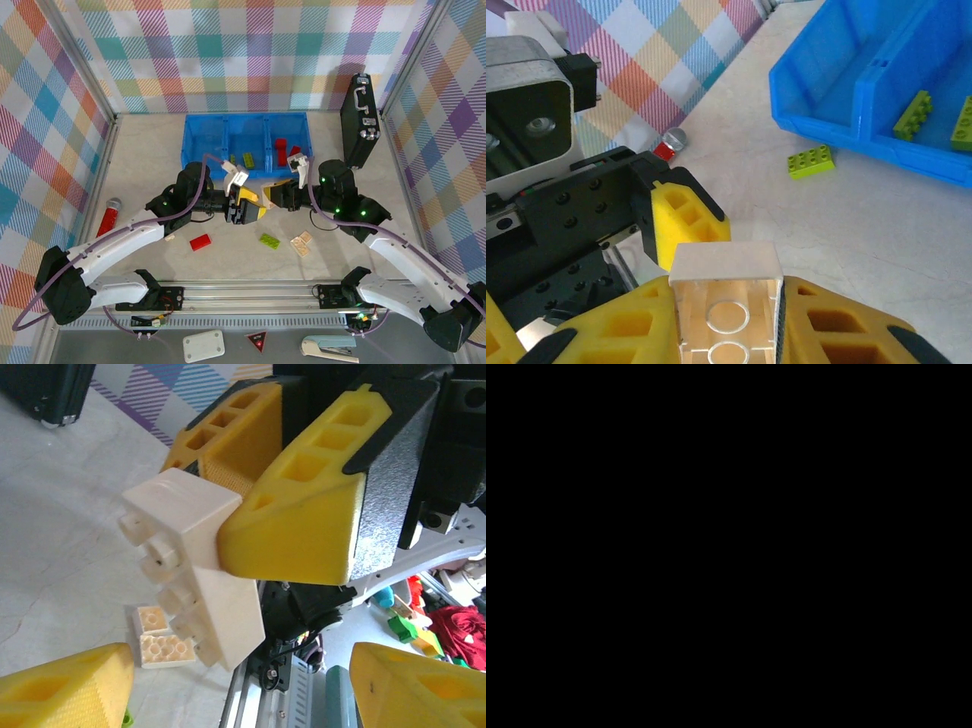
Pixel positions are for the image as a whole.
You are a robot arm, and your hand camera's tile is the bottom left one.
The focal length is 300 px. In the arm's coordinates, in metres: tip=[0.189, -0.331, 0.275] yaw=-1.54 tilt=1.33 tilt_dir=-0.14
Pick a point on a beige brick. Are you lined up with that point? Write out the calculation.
Beige brick: at (190, 538)
Going straight down, the gripper lands at: (229, 667)
Error right in the image ~ -0.035 m
Error up in the image ~ 0.009 m
Image right, in the arm's axes = (cos(yaw), sin(yaw)) = (cos(-1.54), sin(-1.54)) = (0.031, -1.000)
Image up, in the arm's axes = (-sin(yaw), cos(yaw)) = (1.000, 0.031)
Move = error right * image right + error up * image up = -0.035 * (0.031, -1.000) + 0.009 * (1.000, 0.031) = (0.008, 0.035) m
Goal = tip + move = (0.189, -0.331) + (0.008, 0.035) = (0.197, -0.296) m
Length of the move = sqrt(0.008**2 + 0.035**2) = 0.036 m
Lined up (within 0.02 m)? 0.036 >= 0.02, so no
